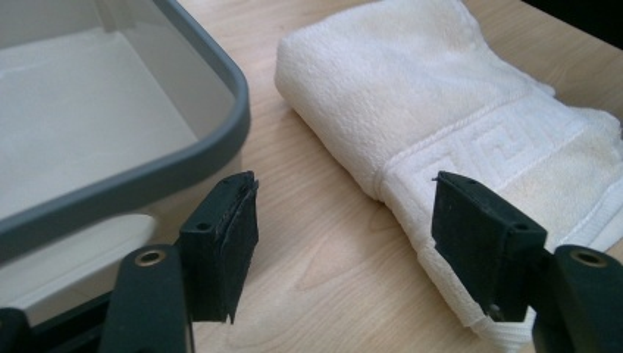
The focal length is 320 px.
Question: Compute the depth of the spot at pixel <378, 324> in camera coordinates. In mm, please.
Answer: 163

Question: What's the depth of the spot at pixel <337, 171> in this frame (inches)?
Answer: 8.6

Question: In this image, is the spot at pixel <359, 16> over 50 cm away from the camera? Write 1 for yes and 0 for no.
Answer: 0

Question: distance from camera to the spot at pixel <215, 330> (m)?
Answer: 0.155

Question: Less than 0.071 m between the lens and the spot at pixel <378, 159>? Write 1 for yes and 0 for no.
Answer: 0

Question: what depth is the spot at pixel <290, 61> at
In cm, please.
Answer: 21.3

